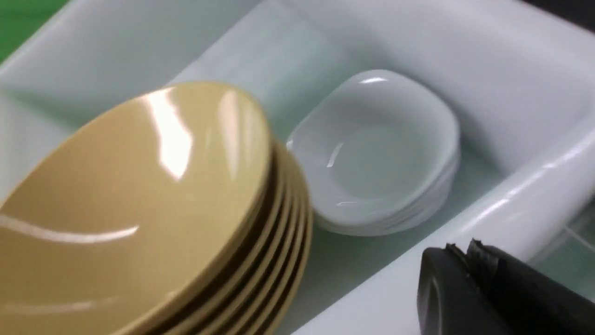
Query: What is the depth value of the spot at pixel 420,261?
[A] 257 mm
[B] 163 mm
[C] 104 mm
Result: B
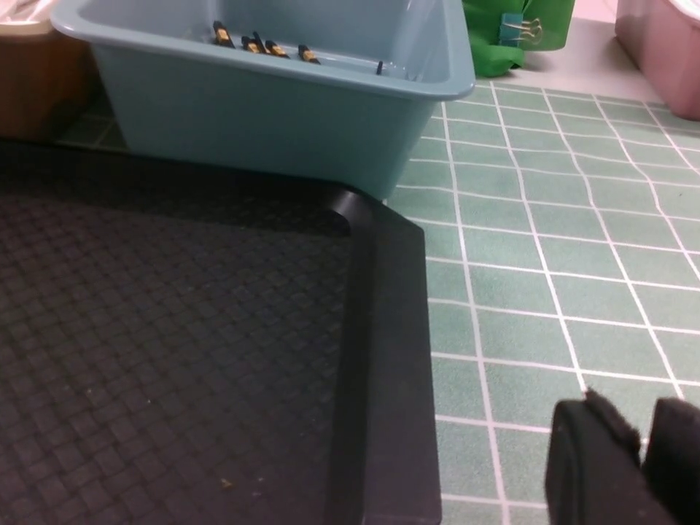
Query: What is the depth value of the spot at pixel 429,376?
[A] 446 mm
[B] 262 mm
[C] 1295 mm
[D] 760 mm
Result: B
